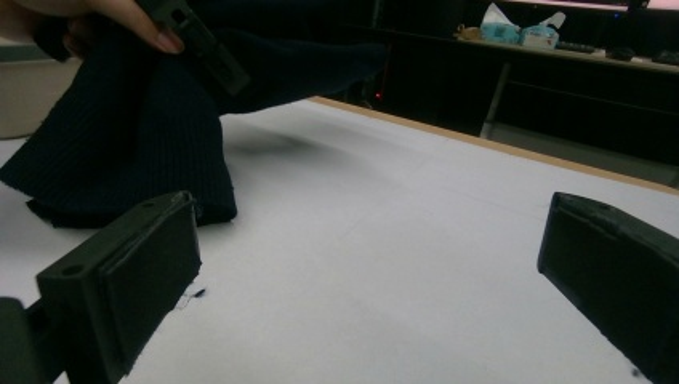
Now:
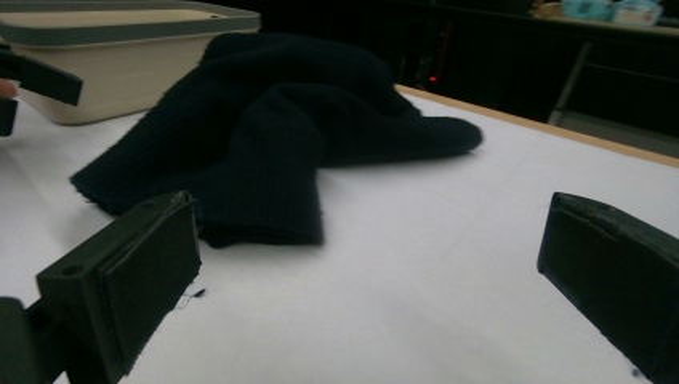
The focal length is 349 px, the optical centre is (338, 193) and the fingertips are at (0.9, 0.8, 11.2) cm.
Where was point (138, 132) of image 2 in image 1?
[55, 125]
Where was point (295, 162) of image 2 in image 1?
[203, 144]
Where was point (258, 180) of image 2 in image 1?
[175, 168]
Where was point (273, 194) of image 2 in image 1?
[188, 179]
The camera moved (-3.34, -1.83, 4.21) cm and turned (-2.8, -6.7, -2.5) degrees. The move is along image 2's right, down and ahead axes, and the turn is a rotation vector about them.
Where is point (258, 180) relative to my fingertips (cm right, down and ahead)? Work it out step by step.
Match in image 1: (175, 168)
Lens distortion: small, but the point shifts too little to triangulate reliably
Depth by eye ≈ 20.9 cm
Right of the camera = (x − centre x) × depth / focal length = (258 − 338) × 20.9 / 349 = -4.8 cm
Down from the camera = (y − centre y) × depth / focal length = (180 − 193) × 20.9 / 349 = -0.8 cm
Offset = (right, down, depth) − fingertips = (-4.8, -0.8, 20.9) − (0.9, 0.8, 11.2) = (-5.7, -1.6, 9.7) cm
Between the fingers? no
